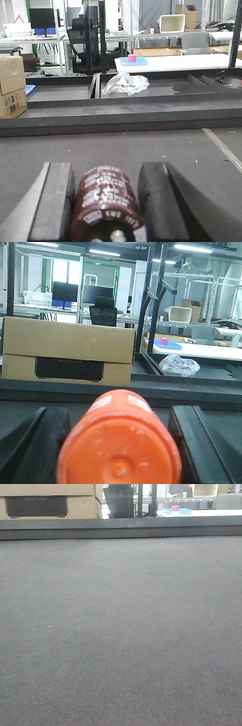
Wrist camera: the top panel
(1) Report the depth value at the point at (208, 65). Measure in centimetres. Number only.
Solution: 204.3
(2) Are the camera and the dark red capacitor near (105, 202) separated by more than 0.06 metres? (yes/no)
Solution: Yes.
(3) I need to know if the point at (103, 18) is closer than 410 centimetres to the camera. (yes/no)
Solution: Yes.
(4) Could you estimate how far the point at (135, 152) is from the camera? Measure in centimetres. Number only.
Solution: 80.4
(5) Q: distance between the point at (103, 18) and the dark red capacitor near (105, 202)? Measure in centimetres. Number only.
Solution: 210.5
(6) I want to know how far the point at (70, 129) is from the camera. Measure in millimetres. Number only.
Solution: 914
